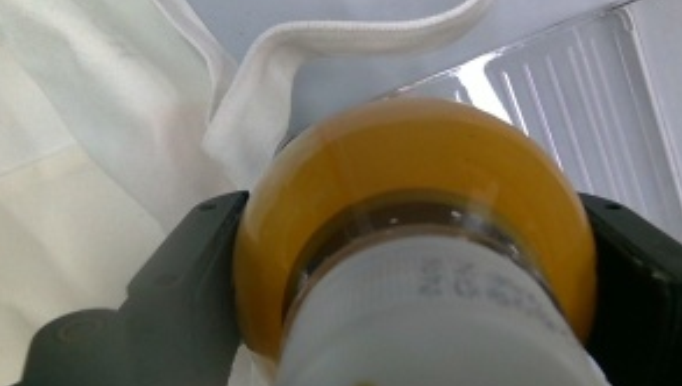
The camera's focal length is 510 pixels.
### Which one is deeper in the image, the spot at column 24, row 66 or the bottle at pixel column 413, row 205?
spot at column 24, row 66

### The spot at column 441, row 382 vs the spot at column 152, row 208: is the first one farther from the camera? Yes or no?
no

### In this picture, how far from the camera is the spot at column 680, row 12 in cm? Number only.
21.6

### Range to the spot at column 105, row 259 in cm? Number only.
25.9

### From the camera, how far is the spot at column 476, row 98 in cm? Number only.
22.9

